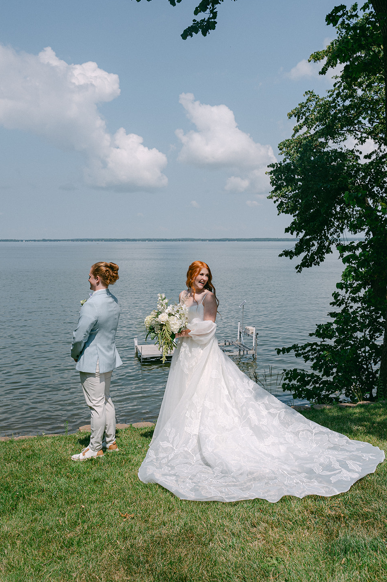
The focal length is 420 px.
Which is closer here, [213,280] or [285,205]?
[285,205]

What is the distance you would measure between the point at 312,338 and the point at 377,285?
16.7 metres

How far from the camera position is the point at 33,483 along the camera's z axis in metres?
5.31

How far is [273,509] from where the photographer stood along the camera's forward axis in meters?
4.31

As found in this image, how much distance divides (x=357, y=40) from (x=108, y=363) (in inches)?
335

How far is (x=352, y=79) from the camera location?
11031 millimetres

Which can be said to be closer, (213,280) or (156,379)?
(156,379)

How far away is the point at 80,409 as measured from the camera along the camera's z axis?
15.8 m

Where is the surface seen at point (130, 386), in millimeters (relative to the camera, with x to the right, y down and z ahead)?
(-2920, 4408, 19278)

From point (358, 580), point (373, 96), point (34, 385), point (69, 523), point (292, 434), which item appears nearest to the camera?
point (358, 580)

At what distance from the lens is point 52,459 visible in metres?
6.10

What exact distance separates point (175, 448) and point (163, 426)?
0.48 m

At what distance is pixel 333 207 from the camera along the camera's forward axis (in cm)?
1409

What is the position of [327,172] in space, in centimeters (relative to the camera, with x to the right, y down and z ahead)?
(446, -393, 1370)

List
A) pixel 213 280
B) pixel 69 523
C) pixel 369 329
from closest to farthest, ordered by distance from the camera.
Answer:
pixel 69 523
pixel 369 329
pixel 213 280

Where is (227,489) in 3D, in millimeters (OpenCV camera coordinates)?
(378, 2230, 4669)

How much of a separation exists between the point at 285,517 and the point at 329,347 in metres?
7.54

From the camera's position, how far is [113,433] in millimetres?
6336

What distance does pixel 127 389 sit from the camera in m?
18.8

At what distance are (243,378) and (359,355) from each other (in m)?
6.07

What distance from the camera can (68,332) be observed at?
97.3ft

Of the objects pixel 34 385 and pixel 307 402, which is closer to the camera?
pixel 307 402

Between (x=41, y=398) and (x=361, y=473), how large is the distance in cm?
1486
